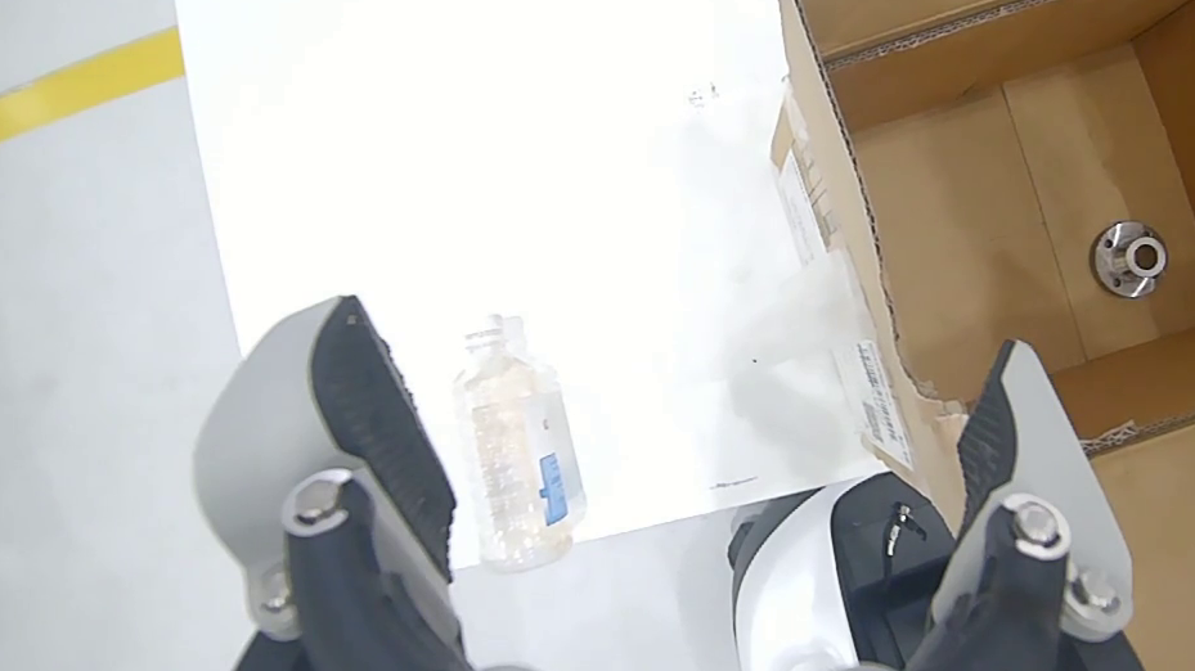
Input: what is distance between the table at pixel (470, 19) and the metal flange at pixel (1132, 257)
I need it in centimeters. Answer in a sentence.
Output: A string stretched from the table at pixel (470, 19) to the metal flange at pixel (1132, 257) would measure 53.5 cm.
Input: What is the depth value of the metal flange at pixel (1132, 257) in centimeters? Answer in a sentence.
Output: As far as I can tell, the metal flange at pixel (1132, 257) is 43.7 cm from the camera.
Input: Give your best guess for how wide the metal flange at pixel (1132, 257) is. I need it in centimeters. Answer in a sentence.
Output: To fit around the metal flange at pixel (1132, 257), the fingers should spread 5.0 cm.
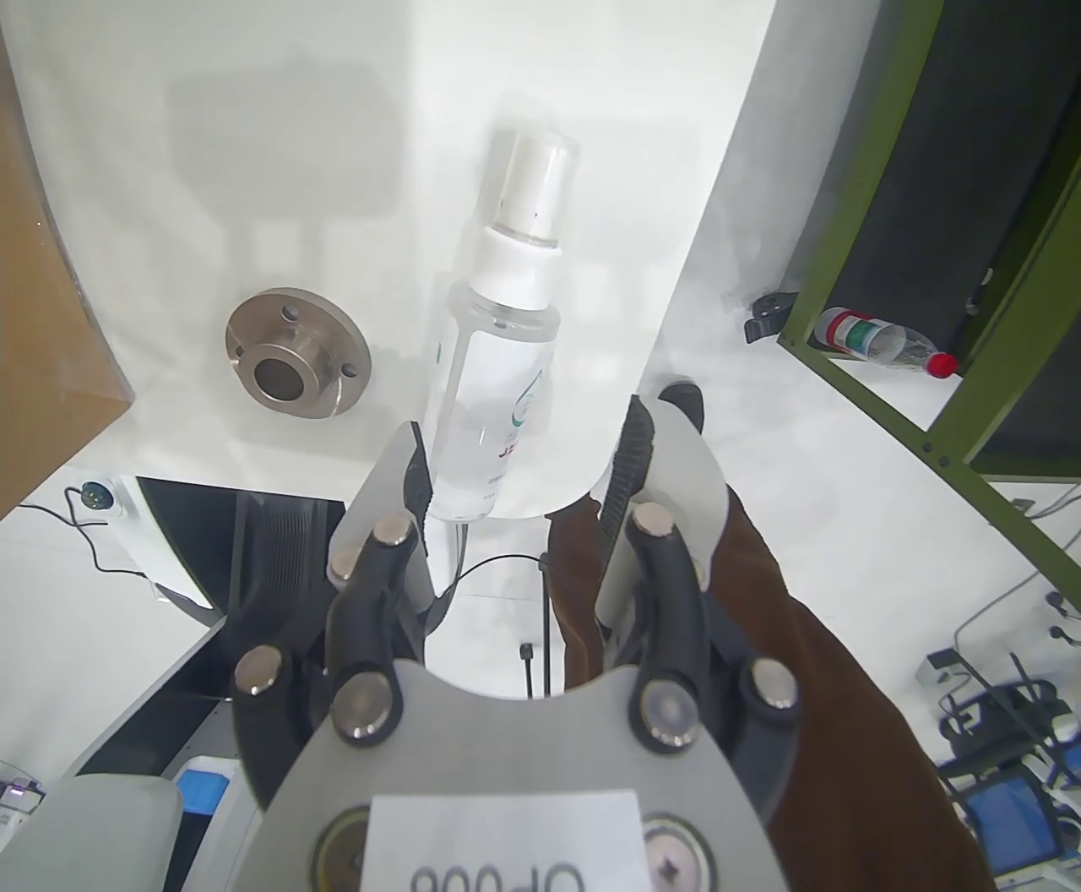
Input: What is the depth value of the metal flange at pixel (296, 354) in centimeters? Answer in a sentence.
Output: As far as I can tell, the metal flange at pixel (296, 354) is 14.7 cm from the camera.
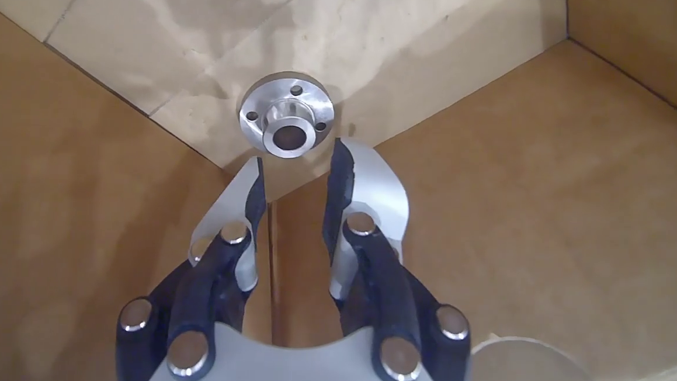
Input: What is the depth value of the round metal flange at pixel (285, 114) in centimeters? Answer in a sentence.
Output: As far as I can tell, the round metal flange at pixel (285, 114) is 15.4 cm from the camera.
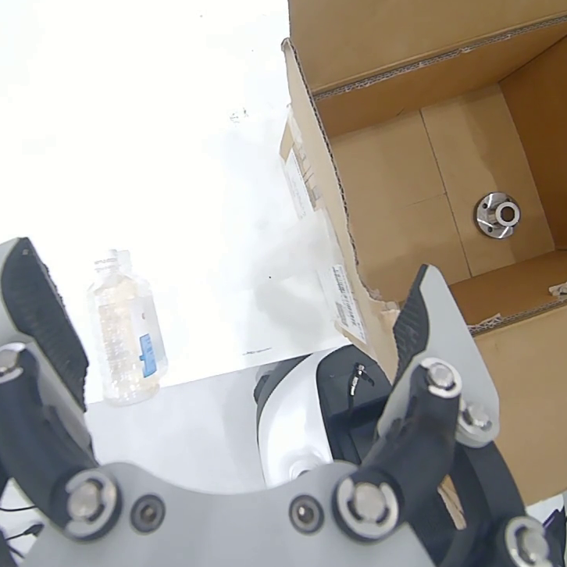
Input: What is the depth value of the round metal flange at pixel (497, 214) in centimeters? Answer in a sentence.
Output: As far as I can tell, the round metal flange at pixel (497, 214) is 43.6 cm from the camera.
